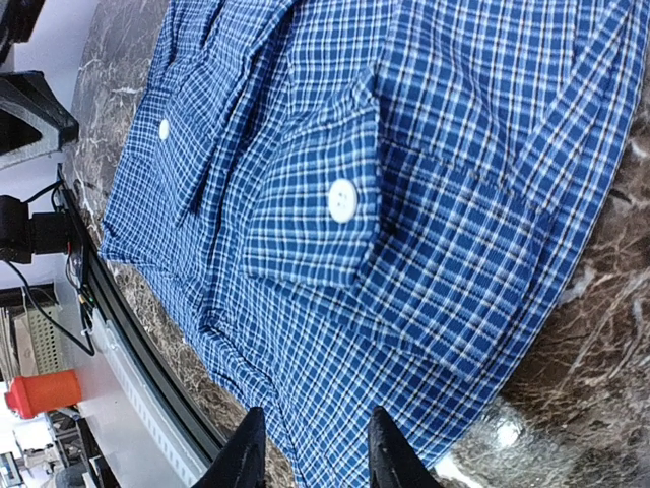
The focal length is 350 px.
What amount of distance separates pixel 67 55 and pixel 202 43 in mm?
477

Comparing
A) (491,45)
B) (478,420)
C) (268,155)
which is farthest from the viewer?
(268,155)

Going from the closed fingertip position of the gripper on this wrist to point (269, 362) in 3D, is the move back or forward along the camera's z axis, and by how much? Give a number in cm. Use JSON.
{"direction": "forward", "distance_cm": 6.9}

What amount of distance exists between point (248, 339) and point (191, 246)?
2.47 inches

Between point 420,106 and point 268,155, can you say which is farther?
point 268,155

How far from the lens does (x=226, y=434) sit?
0.680ft

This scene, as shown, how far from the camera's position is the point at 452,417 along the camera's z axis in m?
0.10

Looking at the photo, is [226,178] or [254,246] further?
[226,178]

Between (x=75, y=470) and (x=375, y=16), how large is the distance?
289.2 cm

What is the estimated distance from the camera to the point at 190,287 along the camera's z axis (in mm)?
196

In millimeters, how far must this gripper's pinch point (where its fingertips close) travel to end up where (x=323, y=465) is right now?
60

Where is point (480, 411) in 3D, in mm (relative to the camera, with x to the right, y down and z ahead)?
(52, 53, 93)

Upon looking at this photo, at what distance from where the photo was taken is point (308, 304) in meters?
0.13

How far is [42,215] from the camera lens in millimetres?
391

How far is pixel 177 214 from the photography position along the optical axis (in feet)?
0.59

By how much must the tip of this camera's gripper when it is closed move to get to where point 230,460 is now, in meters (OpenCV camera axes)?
(-0.019, -0.005, -0.029)

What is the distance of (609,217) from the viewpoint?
0.08 meters

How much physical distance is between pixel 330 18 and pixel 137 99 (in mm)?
222

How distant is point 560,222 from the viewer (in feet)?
0.26

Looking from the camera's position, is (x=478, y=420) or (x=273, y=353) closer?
(x=478, y=420)

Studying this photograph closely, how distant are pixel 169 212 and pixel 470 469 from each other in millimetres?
202

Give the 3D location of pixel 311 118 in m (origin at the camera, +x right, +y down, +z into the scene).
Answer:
(-0.002, -0.043, 0.114)

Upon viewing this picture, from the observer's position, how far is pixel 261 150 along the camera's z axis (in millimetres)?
151

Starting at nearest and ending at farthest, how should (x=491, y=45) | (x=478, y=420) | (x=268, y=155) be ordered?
(x=491, y=45), (x=478, y=420), (x=268, y=155)

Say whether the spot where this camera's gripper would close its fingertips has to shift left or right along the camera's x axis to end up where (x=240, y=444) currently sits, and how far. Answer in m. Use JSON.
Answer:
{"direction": "left", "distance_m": 0.018}

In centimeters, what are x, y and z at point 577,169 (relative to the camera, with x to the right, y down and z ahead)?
(7.1, -2.0, 7.4)

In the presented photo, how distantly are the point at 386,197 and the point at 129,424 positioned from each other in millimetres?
425
